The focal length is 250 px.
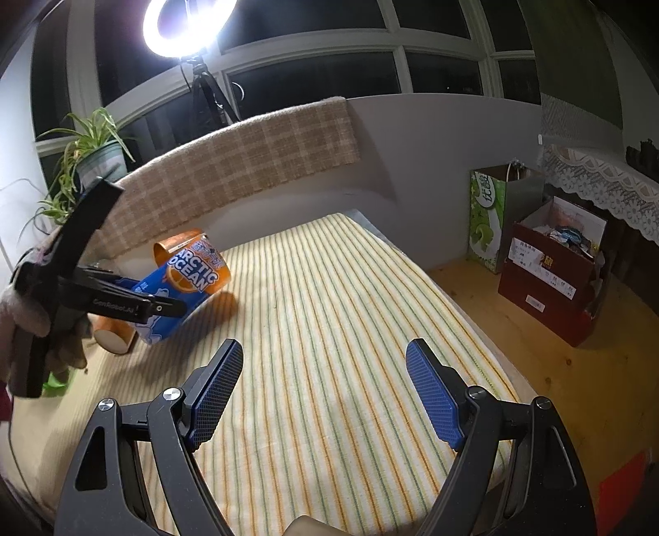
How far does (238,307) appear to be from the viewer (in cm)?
27.0

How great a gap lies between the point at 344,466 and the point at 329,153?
432 mm

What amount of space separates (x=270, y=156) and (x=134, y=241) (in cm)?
30.3

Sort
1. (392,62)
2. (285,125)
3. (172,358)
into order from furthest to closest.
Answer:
(392,62) > (285,125) > (172,358)

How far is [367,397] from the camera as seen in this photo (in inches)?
6.16

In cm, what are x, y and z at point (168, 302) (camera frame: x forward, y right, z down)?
(20.4, -14.6, 2.6)

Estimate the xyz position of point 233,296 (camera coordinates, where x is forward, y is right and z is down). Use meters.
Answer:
(0.290, -0.110, 0.027)

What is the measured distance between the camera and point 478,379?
14.1cm

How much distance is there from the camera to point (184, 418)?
2.49 inches

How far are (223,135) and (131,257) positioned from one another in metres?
0.294

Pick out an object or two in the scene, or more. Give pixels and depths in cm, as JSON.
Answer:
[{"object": "striped cloth", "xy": [350, 309], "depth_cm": 23.1}, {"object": "plaid-covered ledge", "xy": [247, 164], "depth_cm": 38.4}]

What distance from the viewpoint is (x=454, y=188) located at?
0.521 metres

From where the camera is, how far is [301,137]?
1.253 feet

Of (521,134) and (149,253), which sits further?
(521,134)

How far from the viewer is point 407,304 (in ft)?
0.719

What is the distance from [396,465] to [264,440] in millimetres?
88

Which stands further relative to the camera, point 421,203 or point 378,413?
point 421,203

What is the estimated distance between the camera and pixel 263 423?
0.502 ft
